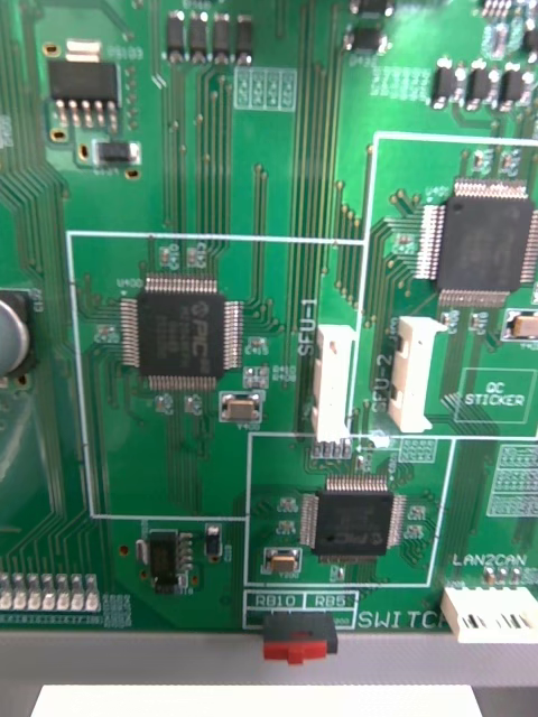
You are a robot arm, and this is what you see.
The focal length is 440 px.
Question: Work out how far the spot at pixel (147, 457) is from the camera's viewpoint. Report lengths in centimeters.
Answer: 5.6 cm

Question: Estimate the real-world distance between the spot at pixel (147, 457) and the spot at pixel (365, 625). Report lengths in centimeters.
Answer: 4.1 cm

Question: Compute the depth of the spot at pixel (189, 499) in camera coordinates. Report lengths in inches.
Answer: 2.3 in

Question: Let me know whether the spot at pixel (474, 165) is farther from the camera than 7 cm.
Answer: no

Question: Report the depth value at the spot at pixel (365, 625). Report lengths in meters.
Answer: 0.064 m

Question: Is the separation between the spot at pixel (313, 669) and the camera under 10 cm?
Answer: yes

